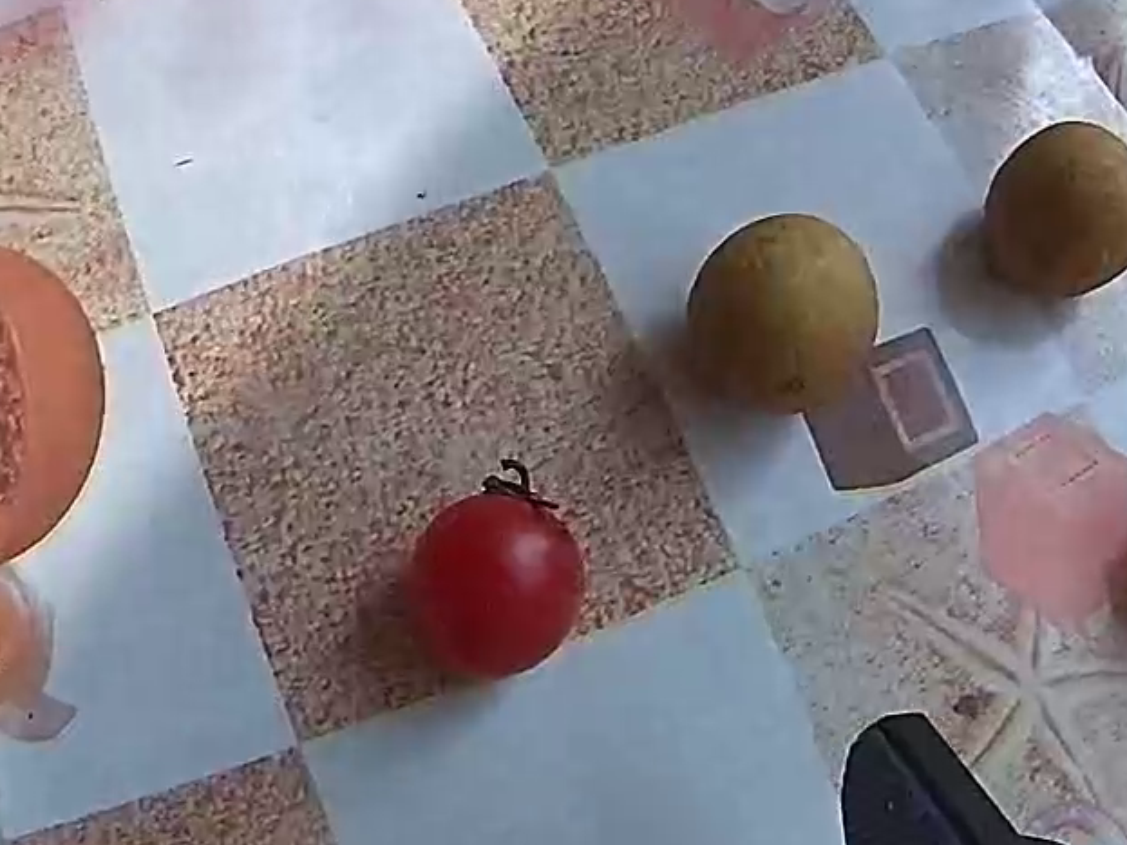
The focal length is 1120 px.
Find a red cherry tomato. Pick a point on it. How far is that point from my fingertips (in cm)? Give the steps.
Where the fingertips would meet: pixel (400, 696), depth ~ 13.1 cm
Red cherry tomato: pixel (498, 570), depth ~ 13.0 cm
Forward = object depth - fingertip depth = 13.0 - 13.1 = -0.1 cm
Right of the fingertips ~ 1.2 cm
Down from the fingertips ~ -1.5 cm
Straight-line distance = sqrt(forward**2 + right**2 + down**2) = sqrt((-0.1)**2 + 1.2**2 + (-1.5)**2) = 1.9 cm
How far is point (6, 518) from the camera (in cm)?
15.5
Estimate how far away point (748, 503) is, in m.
0.149
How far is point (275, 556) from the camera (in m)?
0.150
